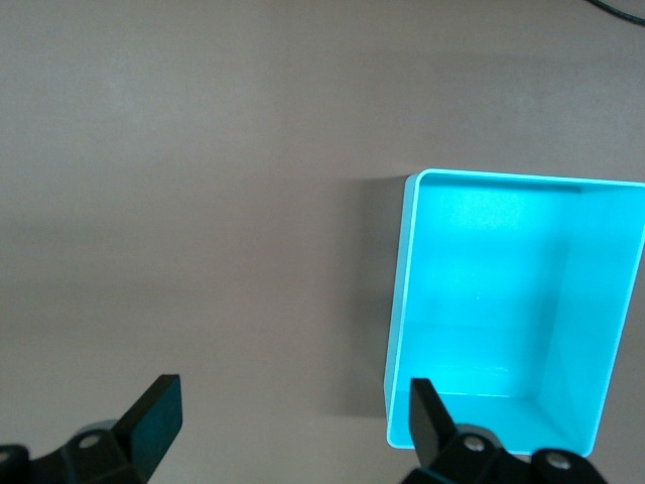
Could you estimate how far the spot at <115, 162> is from the camera in centimeters? Answer: 48.2 centimeters.
How far does the spot at <385, 411> lie from the point of view of this shot in centimeters? Answer: Roughly 55.7 centimeters from the viewpoint.
How far off is the spot at <221, 447> from whoever took this picture in centimeters? Answer: Somewhere near 57.2 centimeters.
In this picture, how far from the camera is the spot at <238, 149> in centimeters? Answer: Estimated at 47.8 centimeters.
Could you work out the distance between the spot at <221, 447> and the spot at <281, 39> in centimeters? Answer: Close to 56.1 centimeters.
